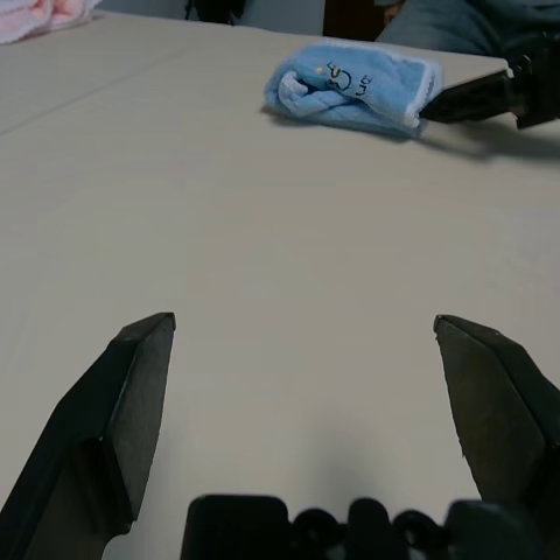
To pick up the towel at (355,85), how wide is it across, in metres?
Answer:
0.081 m
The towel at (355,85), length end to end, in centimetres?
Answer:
14.6 cm
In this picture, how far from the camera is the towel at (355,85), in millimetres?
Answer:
418 mm
